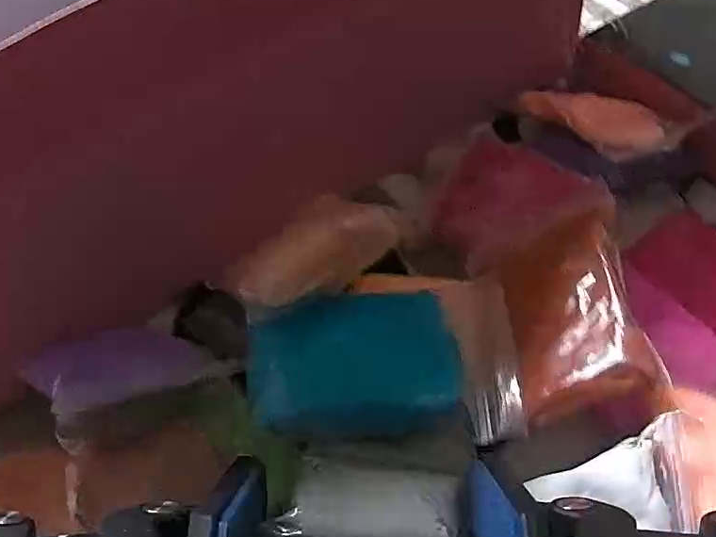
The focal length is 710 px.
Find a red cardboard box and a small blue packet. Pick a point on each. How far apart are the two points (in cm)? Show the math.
Red cardboard box: at (24, 138), depth ≈ 15.2 cm
Small blue packet: at (354, 363), depth ≈ 16.6 cm
Offset across the image ≈ 9.5 cm
Depth offset = 16.6 - 15.2 = 1.4 cm
Total distance = √(offset across the image² + depth offset²) = √(9.5² + 1.4²) = 9.6 cm
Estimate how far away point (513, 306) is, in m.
0.187
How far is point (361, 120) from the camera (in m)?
0.218
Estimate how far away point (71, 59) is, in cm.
14.6
